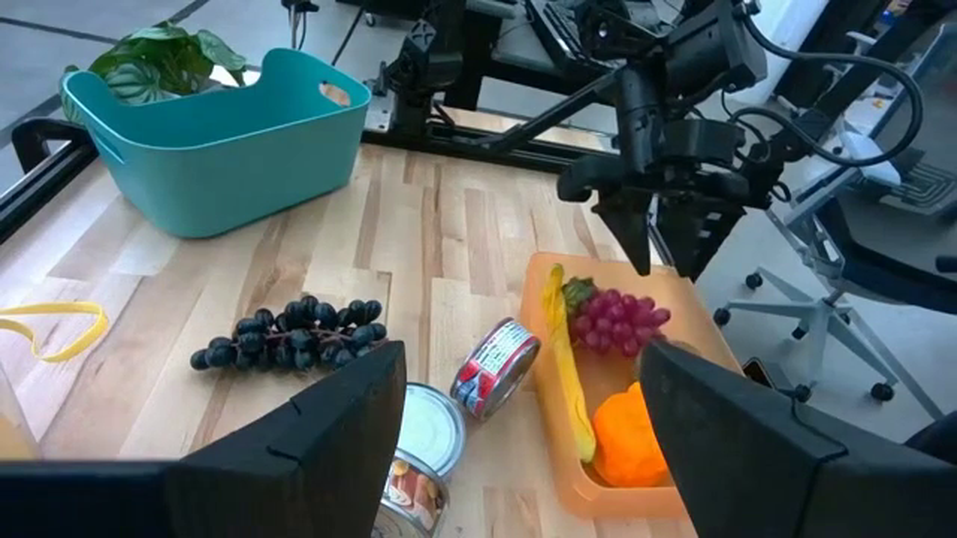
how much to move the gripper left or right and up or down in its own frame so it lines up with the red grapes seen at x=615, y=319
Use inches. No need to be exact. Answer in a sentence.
The alignment correction needed for the red grapes seen at x=615, y=319 in the end effector's frame is 5 in right and 6 in down.
